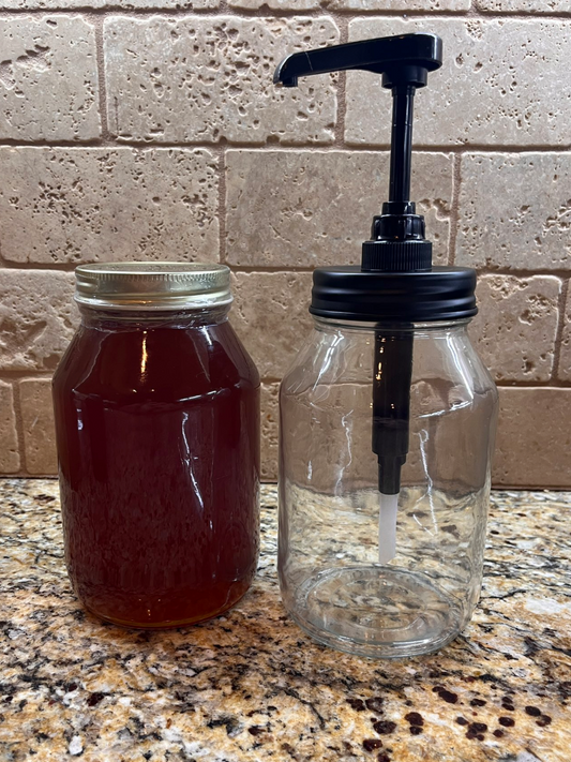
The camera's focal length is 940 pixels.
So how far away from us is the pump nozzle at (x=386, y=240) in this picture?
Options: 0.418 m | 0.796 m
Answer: 0.418 m
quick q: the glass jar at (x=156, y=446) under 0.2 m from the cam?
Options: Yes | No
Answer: No
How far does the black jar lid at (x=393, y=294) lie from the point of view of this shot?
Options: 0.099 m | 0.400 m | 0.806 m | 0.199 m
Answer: 0.400 m
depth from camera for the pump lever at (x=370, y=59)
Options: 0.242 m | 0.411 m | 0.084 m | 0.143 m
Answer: 0.411 m
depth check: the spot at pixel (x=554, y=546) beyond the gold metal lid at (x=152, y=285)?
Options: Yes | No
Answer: Yes
